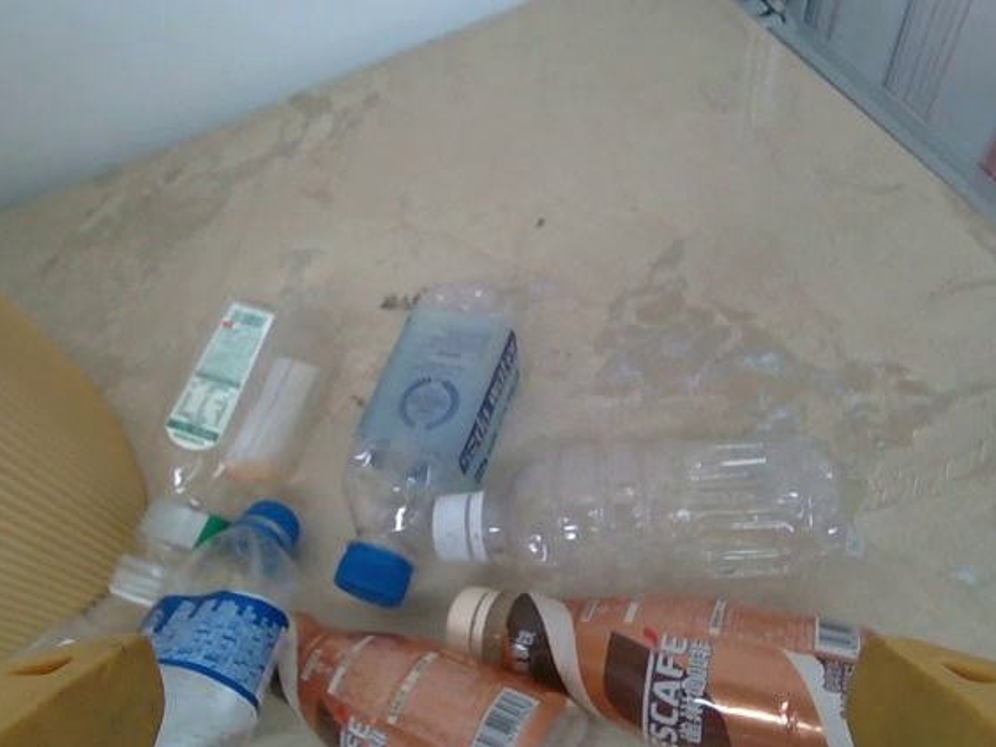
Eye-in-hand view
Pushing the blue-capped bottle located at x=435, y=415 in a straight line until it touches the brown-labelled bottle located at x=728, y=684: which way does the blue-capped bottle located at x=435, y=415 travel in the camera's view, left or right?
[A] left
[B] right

B

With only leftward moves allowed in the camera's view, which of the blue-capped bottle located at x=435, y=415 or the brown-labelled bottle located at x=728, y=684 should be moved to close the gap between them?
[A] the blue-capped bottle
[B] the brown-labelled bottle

B

